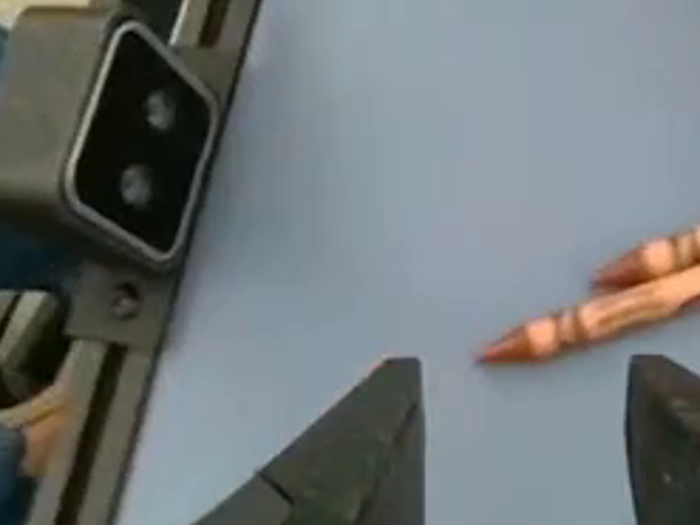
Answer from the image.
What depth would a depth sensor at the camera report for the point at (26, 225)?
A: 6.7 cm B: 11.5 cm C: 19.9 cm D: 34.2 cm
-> C
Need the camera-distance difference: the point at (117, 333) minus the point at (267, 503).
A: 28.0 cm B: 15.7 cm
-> B
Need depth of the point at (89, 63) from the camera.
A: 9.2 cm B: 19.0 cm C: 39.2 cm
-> B
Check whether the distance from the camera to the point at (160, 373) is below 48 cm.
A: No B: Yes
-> B
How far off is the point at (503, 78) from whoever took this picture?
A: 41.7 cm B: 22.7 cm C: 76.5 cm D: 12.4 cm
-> B
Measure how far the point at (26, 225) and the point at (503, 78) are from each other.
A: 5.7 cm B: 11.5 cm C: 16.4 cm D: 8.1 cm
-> B
